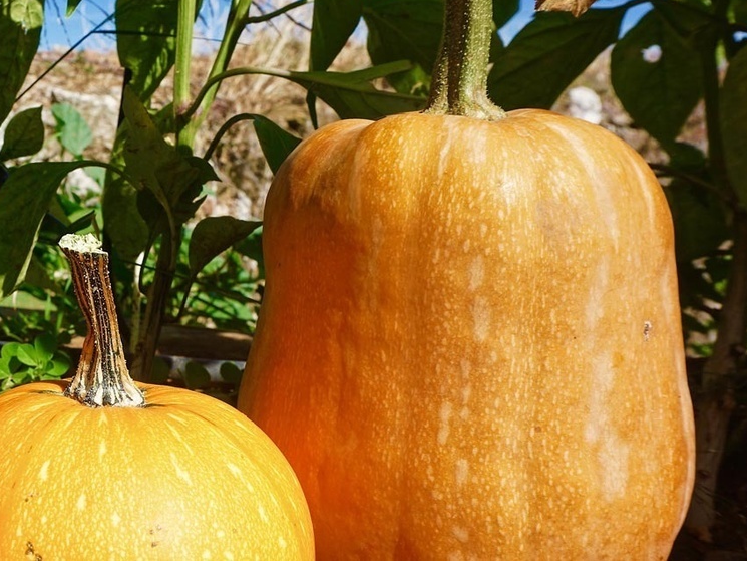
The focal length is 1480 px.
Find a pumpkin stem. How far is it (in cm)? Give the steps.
Location: (100, 330)
Opposite edges: (82, 236), (110, 404)
Apparent size = √((110 − 82)² + (404 − 236)²) = 170 px
Real size ≈ 7.2 cm
Distance from the camera = focal length × real size / apparent size = 1480 × 7.2 / 170 = 62.7 cm
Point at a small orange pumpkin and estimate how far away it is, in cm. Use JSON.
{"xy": [104, 468], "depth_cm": 57.1}
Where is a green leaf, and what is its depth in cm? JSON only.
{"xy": [0, 38], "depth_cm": 77.5}
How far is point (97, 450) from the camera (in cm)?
57.8
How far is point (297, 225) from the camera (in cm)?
67.6
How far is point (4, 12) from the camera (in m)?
0.78
